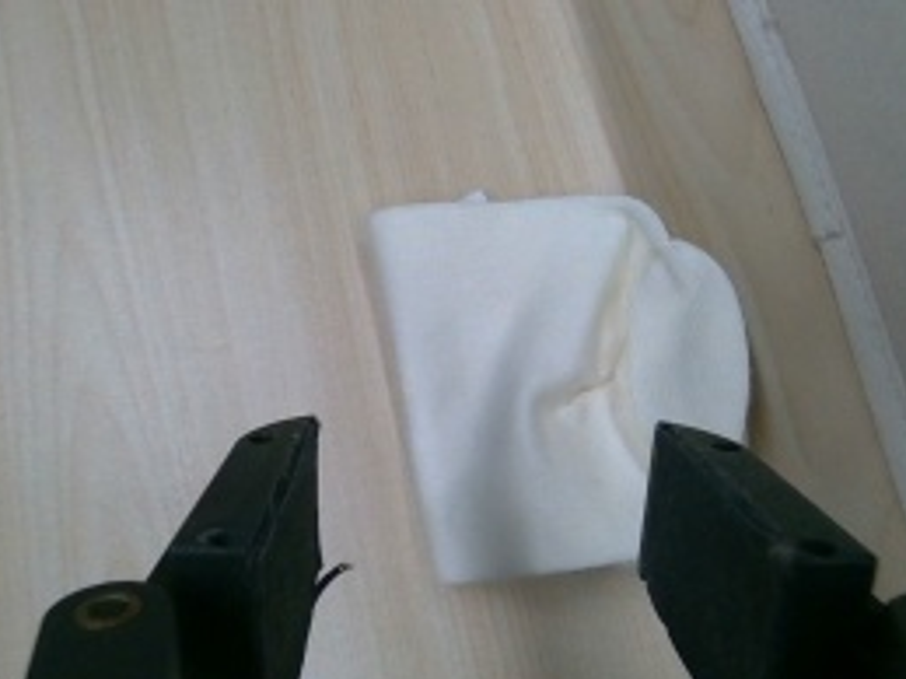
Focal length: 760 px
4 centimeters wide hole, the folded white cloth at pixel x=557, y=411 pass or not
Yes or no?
No.

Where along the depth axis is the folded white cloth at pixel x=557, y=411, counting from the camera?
~17.7 centimeters.

